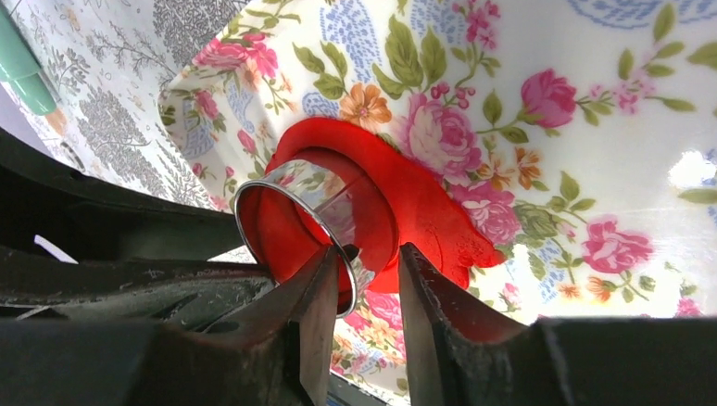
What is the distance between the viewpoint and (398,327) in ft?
0.732

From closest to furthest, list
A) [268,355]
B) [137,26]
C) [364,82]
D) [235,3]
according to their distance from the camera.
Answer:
1. [268,355]
2. [364,82]
3. [235,3]
4. [137,26]

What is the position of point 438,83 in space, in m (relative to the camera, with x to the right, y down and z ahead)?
(0.025, -0.037, 0.125)

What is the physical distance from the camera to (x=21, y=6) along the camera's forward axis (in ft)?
1.031

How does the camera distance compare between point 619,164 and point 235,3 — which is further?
point 235,3

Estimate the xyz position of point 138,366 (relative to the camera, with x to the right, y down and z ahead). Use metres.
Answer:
(-0.018, 0.013, 0.032)

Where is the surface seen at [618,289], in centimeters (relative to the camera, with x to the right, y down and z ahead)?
(8.3, 2.8, 12.4)

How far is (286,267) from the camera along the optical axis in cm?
18.9

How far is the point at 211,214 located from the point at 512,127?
14.3cm

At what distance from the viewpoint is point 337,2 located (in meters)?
0.132

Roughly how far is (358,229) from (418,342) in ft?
0.224

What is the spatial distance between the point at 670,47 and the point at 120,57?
286mm

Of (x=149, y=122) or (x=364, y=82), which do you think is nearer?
(x=364, y=82)

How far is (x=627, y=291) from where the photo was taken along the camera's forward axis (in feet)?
0.401

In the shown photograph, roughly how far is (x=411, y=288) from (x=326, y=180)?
6.7 centimetres

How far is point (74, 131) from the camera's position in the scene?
1.363 feet

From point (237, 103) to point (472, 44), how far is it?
12.5 cm

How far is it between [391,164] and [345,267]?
4.3cm

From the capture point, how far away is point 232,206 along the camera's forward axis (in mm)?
235

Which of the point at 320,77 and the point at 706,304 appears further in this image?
the point at 320,77

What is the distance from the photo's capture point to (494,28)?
0.107 metres

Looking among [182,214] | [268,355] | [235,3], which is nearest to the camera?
[268,355]

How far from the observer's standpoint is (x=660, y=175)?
10.0 centimetres
